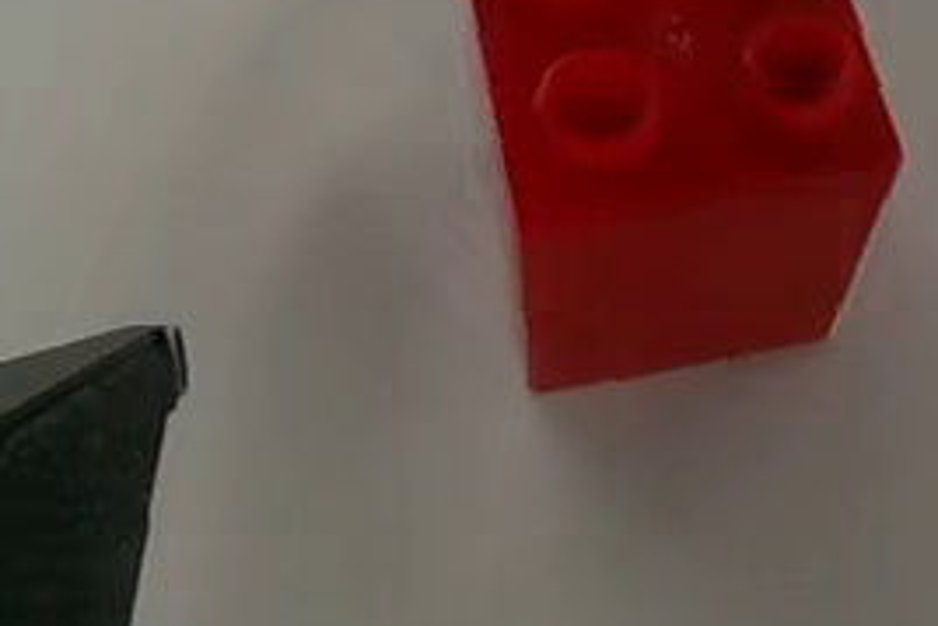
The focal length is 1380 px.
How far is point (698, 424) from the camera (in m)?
0.136
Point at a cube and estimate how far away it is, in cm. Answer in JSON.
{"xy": [680, 120], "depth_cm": 11.3}
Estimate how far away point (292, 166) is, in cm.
14.8
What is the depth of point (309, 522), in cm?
12.9
